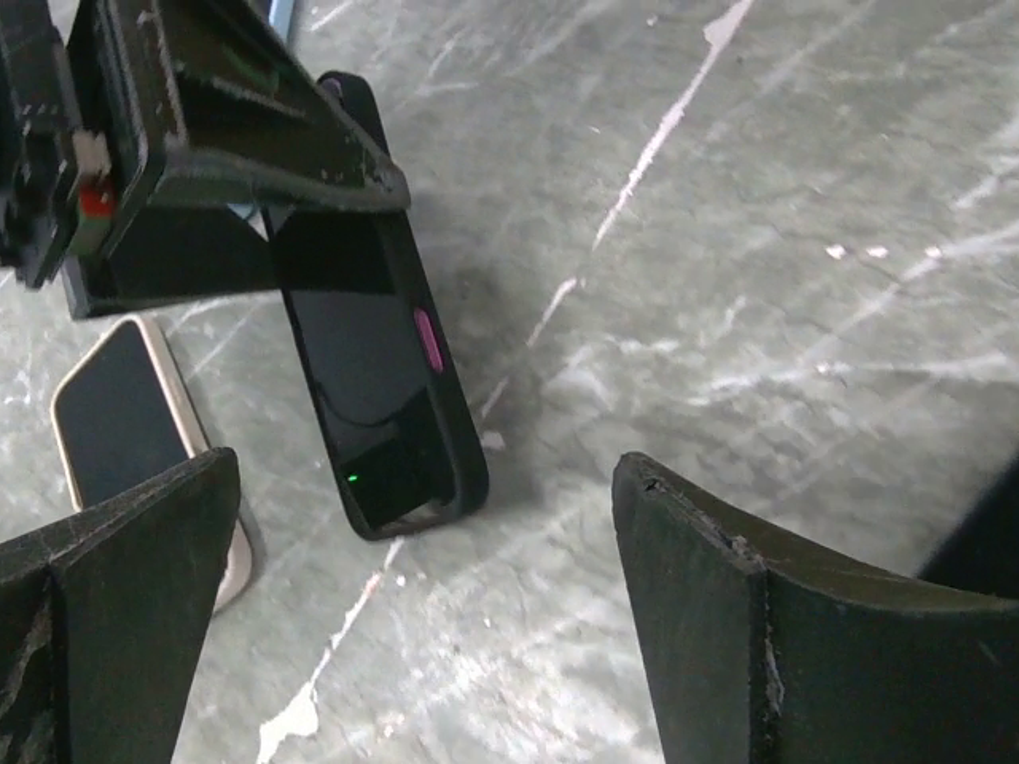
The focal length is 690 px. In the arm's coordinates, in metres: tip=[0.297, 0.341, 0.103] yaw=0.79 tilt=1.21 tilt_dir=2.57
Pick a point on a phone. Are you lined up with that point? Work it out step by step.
Phone: pixel (123, 414)
Spot straight below the gripper: (571, 505)
Gap right in the picture ≈ -0.208 m
Gap up in the picture ≈ 0.050 m
Picture right, in the arm's axes = (cos(yaw), sin(yaw)) = (cos(0.79), sin(0.79)) = (0.704, 0.710)
Picture up, in the arm's axes = (-sin(yaw), cos(yaw)) = (-0.710, 0.704)
Move = gap right · picture right + gap up · picture up = -0.208 · (0.704, 0.710) + 0.050 · (-0.710, 0.704) = (-0.182, -0.112) m
Target = tip + move = (0.297, 0.341) + (-0.182, -0.112) = (0.115, 0.229) m
Length of the move = √((-0.182)² + (-0.112)²) = 0.214 m
Lined up (within 0.02 m)? 0.214 ≥ 0.02, so no
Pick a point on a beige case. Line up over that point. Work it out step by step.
Beige case: pixel (174, 389)
Spot straight below the gripper: (571, 505)
Gap right in the picture ≈ -0.178 m
Gap up in the picture ≈ 0.060 m
Picture right, in the arm's axes = (cos(yaw), sin(yaw)) = (cos(0.79), sin(0.79)) = (0.704, 0.710)
Picture up, in the arm's axes = (-sin(yaw), cos(yaw)) = (-0.710, 0.704)
Move = gap right · picture right + gap up · picture up = -0.178 · (0.704, 0.710) + 0.060 · (-0.710, 0.704) = (-0.168, -0.084) m
Target = tip + move = (0.297, 0.341) + (-0.168, -0.084) = (0.129, 0.257) m
Length of the move = √((-0.168)² + (-0.084)²) = 0.188 m
Lined up before the move (within 0.02 m)? 0.188 ≥ 0.02, so no
